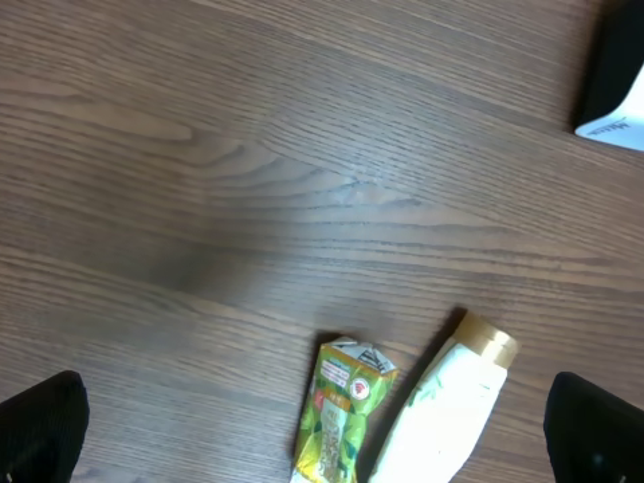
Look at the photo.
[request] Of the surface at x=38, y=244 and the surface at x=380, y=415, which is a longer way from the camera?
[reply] The surface at x=380, y=415
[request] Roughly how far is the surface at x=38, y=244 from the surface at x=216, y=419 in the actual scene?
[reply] 19.5 centimeters
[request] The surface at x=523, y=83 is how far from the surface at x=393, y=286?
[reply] 19.9 centimeters
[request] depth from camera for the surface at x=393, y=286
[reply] 36.7 centimeters
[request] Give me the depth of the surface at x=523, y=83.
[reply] 36.3 centimeters
